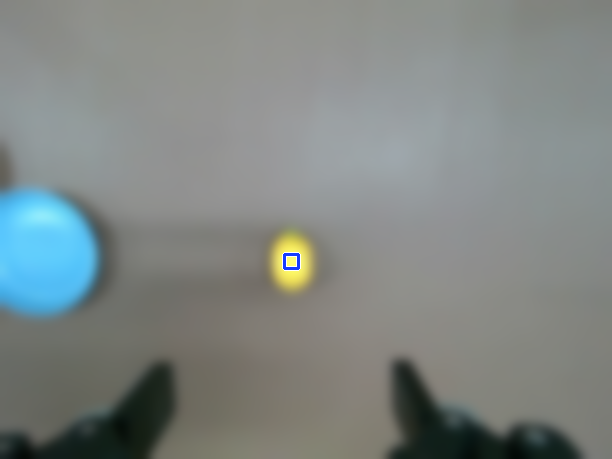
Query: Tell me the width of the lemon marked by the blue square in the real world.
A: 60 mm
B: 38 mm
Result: A
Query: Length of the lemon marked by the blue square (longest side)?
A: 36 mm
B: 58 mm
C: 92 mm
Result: C
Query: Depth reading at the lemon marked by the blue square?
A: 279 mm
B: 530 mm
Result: B
